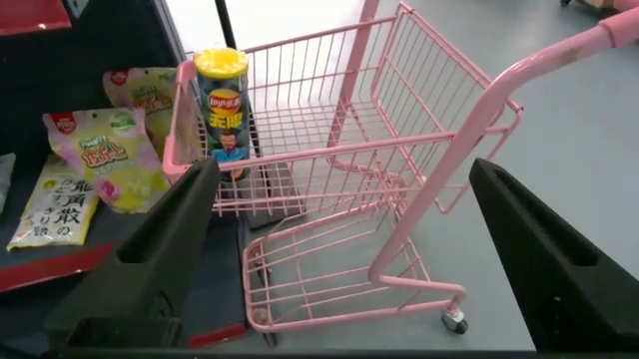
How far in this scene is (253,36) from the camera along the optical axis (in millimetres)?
2076

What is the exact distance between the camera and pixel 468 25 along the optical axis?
7.785 ft

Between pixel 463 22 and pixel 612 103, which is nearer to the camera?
pixel 612 103

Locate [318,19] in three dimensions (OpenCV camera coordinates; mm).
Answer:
(8, -1097, 2231)

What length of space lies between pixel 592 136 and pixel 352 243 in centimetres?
131.4

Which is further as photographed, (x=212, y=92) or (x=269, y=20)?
(x=269, y=20)

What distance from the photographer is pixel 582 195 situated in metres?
1.33

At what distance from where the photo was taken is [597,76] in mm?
1845

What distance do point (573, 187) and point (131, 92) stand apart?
5.272ft

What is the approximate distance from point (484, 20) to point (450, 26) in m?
0.28

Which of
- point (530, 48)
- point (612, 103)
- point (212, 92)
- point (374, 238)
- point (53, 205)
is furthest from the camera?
point (530, 48)

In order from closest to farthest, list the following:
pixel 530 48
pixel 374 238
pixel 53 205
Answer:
pixel 53 205 → pixel 374 238 → pixel 530 48

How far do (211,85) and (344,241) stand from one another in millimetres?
821

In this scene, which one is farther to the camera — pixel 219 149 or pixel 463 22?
pixel 463 22

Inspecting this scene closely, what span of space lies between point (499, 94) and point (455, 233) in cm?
93.3

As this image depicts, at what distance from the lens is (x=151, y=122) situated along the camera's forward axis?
0.67m

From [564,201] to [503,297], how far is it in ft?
1.82

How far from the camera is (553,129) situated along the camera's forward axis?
1573 millimetres

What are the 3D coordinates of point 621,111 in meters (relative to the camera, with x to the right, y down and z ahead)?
(1.537, -0.349, 1.648)

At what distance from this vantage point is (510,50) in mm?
2147

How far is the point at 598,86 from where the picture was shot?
1.78 m

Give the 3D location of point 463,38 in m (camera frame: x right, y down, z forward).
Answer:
(1.020, -0.986, 2.267)

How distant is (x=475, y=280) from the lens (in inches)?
42.83
